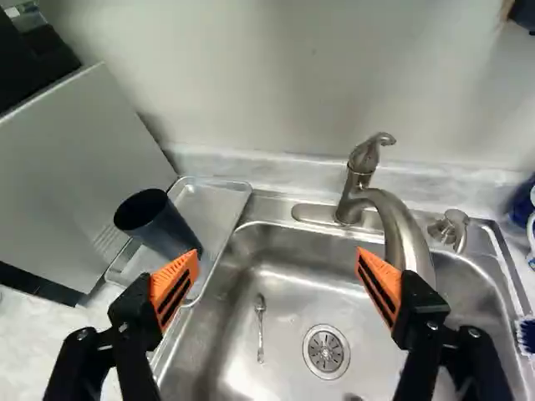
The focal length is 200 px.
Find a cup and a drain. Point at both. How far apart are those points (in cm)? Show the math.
Cup: pixel (160, 224), depth ≈ 31.9 cm
Drain: pixel (326, 352), depth ≈ 49.5 cm
Offset across the image ≈ 45.7 cm
Depth offset = 49.5 − 31.9 = 17.6 cm
Distance = √(offset across the image² + depth offset²) = √(45.7² + 17.6²) = 49.0 cm
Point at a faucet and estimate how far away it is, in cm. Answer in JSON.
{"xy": [400, 226], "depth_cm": 22.1}
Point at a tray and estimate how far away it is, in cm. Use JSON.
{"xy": [224, 188], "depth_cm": 57.4}
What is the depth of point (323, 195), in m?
0.523
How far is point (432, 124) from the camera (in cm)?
36.7
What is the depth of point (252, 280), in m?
0.593
